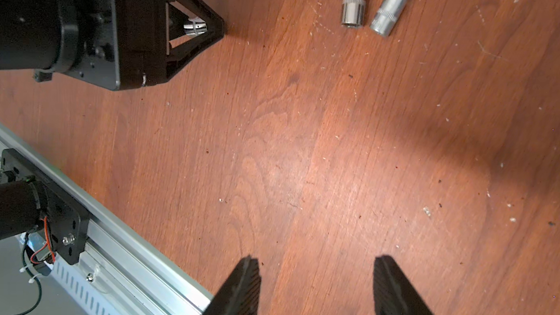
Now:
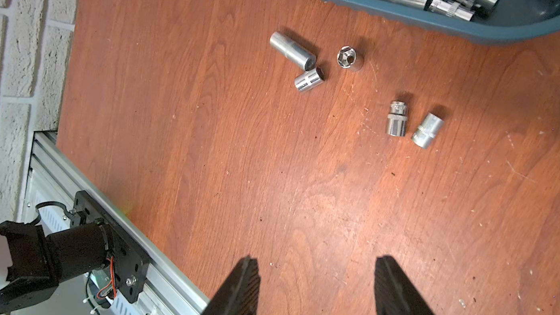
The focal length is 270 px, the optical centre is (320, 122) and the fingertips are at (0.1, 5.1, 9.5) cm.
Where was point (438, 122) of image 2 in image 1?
[399, 0]
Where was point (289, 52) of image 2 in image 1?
out of view
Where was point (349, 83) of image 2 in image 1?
out of view
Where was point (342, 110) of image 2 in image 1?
[292, 9]
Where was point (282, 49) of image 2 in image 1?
out of view
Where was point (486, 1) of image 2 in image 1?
out of view
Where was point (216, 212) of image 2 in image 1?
[158, 151]
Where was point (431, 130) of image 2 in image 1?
[391, 10]
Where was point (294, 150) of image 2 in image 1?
[240, 65]
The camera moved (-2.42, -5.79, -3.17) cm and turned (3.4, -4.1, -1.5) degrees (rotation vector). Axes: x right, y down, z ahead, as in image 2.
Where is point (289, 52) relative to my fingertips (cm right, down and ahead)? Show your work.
In image 1: out of view, so can't triangulate
Estimated depth ≈ 25.2 cm
Right of the camera ≈ -2.9 cm
Down from the camera ≈ -6.0 cm
From the fingertips = (right, down, depth) - fingertips = (-2.9, -6.0, 25.2) - (0.1, 5.1, 9.5) = (-3.0, -11.1, 15.7) cm
If I closed now, would that point be between the fingertips? no
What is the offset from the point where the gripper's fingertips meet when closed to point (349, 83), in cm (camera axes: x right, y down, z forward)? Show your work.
In image 1: out of view, so can't triangulate
Estimated depth ≈ 23.9 cm
Right of the camera ≈ 2.5 cm
Down from the camera ≈ -3.1 cm
From the fingertips = (right, down, depth) - fingertips = (2.5, -3.1, 23.9) - (0.1, 5.1, 9.5) = (2.4, -8.2, 14.4) cm
If I closed now, would that point be between the fingertips? no
